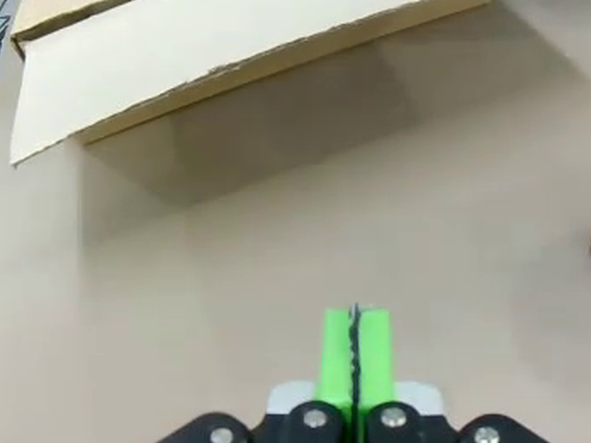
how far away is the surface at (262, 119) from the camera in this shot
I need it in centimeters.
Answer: 41.9 cm
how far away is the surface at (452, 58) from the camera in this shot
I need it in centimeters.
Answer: 41.9 cm
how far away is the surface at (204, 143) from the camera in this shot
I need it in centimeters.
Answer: 41.5 cm
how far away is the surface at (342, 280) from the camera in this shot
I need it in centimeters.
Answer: 31.9 cm
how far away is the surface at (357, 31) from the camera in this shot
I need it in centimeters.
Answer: 44.9 cm
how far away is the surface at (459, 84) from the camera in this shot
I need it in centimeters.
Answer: 39.8 cm
